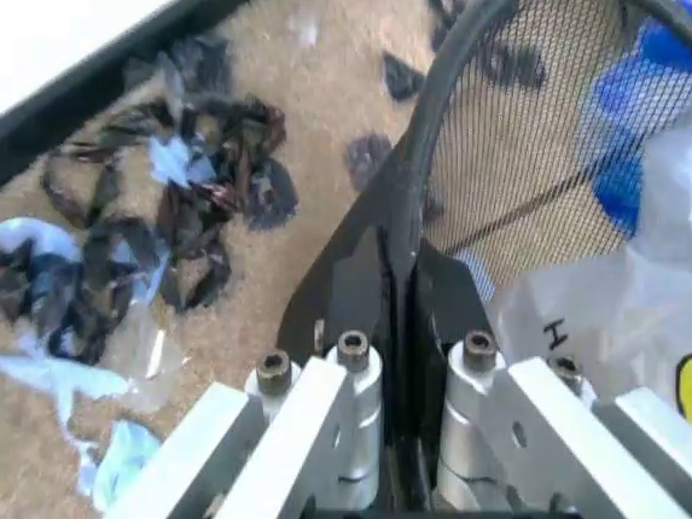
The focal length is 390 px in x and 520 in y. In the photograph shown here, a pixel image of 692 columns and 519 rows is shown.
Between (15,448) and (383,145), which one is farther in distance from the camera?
(383,145)

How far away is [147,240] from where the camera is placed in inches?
14.36

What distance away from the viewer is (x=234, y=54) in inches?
16.92

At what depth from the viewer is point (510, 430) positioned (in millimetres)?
72

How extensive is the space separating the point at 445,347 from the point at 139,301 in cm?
33.3

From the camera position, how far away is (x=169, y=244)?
14.54 inches

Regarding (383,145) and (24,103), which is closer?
(24,103)

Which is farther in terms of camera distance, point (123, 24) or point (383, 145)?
point (383, 145)

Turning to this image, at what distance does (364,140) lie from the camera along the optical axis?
451mm

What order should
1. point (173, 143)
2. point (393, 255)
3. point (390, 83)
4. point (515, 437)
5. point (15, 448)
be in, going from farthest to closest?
point (390, 83) → point (173, 143) → point (15, 448) → point (393, 255) → point (515, 437)

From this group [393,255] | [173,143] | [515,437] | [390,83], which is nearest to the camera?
[515,437]

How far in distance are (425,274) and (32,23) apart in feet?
1.085

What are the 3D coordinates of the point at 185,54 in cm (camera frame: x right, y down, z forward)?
(-16.1, -15.4, 39.5)

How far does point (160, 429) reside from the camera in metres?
0.341

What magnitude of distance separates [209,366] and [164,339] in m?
0.043

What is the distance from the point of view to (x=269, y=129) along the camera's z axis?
416 mm

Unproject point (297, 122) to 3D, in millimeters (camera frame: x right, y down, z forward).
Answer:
(-53, -114, 436)

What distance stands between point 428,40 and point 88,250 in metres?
0.412

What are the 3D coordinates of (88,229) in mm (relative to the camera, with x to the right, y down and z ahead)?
(-228, -20, 352)

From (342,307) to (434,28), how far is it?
472mm

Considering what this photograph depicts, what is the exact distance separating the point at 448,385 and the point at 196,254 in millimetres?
333

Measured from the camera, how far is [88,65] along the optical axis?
13.32 inches

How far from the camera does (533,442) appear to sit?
67 mm
